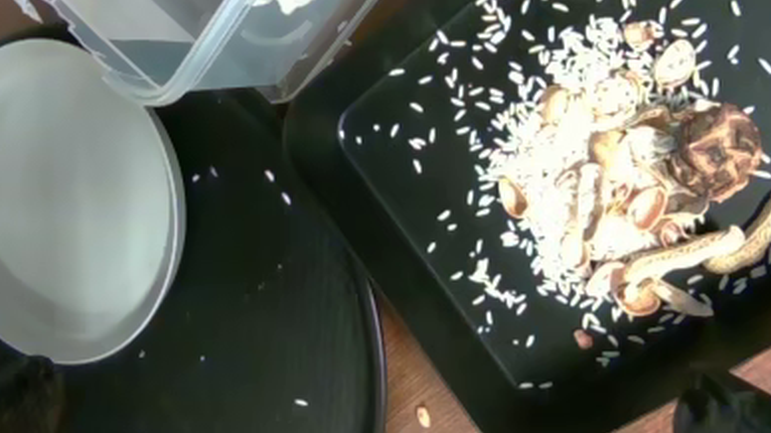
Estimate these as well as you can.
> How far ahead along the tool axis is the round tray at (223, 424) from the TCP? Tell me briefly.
19.1 centimetres more.
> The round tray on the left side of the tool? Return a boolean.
True
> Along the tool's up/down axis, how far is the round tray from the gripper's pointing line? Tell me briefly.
Around 21.3 centimetres down, I think.
